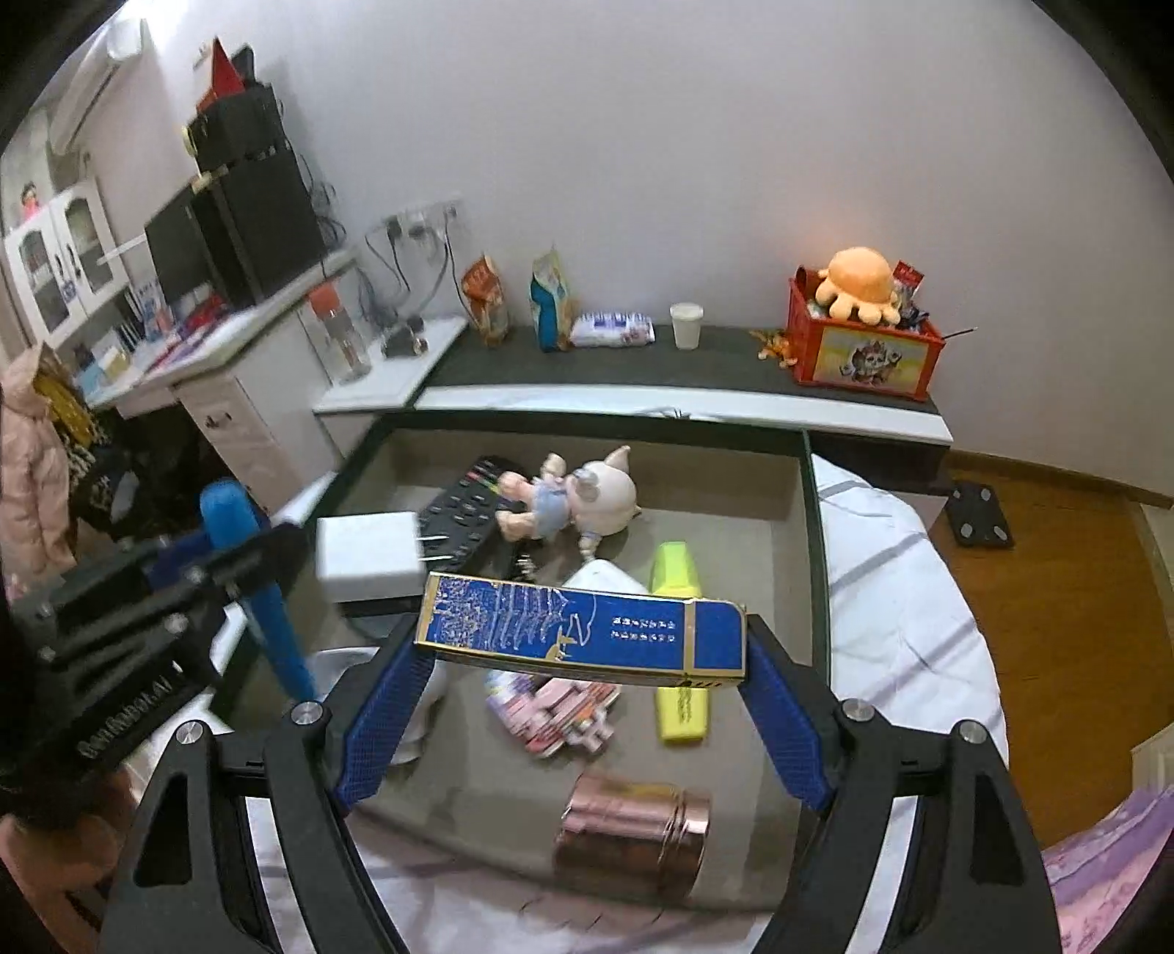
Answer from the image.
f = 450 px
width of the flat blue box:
2.1 cm
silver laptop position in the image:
Can't see any silver laptop
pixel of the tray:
[812, 558]
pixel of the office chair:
Not visible
